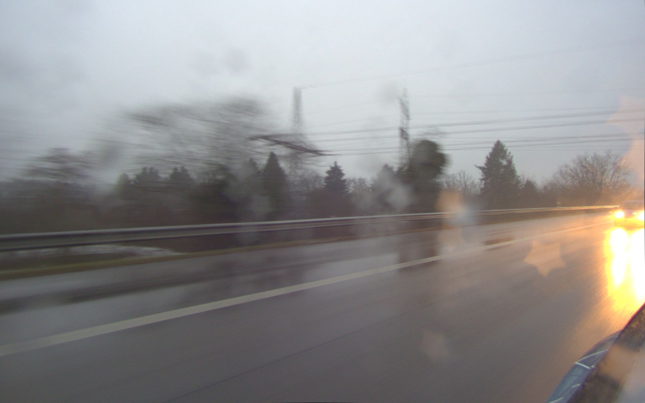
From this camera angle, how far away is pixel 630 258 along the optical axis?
328 inches

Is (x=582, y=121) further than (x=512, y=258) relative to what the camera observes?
Yes

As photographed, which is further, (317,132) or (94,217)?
(317,132)

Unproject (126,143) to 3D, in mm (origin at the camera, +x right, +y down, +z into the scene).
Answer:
(-8839, -2406, 15339)

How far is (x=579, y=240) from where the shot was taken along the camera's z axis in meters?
11.7

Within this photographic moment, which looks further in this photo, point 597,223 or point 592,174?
point 592,174

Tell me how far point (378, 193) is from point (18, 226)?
70.7 metres

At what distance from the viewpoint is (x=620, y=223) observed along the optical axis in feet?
66.4

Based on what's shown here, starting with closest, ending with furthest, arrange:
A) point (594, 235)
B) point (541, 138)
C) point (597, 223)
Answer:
point (594, 235)
point (597, 223)
point (541, 138)

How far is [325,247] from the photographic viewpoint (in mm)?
9974

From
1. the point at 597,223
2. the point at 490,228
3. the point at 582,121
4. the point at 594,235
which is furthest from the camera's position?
the point at 582,121

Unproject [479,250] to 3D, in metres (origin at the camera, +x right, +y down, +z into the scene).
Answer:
(4.53, 1.43, 9.35)

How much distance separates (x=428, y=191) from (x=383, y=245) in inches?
487

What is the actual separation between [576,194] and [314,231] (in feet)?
154

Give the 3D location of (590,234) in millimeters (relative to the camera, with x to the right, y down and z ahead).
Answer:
(11296, 1481, 13838)

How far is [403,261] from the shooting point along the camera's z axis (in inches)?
866

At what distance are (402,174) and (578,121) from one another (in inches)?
789

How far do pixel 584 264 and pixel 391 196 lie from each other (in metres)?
67.3

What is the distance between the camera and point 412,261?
21.7 m

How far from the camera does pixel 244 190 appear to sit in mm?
21130

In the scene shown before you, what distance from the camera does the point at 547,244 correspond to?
1079 centimetres

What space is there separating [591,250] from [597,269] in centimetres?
323

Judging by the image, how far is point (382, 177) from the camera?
76362mm
